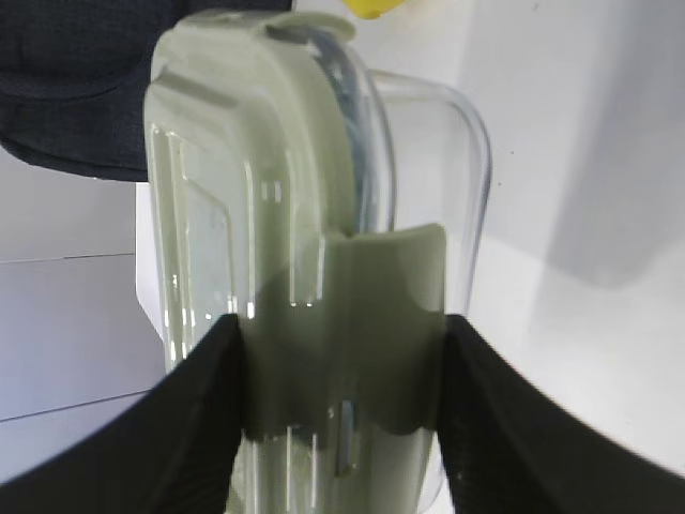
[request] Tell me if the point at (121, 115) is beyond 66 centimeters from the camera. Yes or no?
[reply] no
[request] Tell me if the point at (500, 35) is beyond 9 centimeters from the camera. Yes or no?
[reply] yes
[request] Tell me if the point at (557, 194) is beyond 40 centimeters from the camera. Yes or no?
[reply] no
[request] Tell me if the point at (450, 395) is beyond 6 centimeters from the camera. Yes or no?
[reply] yes
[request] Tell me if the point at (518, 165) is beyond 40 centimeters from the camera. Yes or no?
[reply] no
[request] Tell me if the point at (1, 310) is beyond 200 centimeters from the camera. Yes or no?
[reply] no
